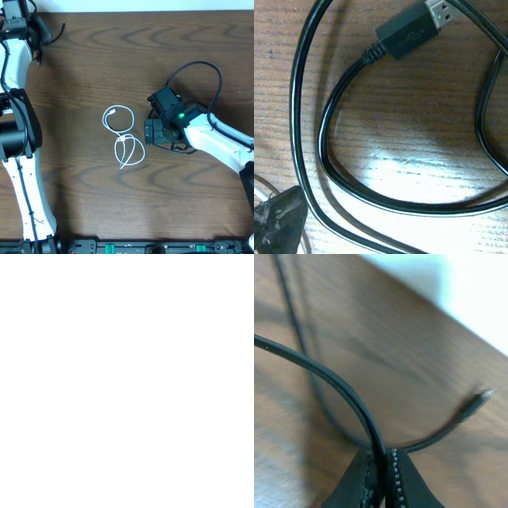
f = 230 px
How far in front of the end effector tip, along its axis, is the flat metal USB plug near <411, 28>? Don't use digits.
Twenty-seven millimetres
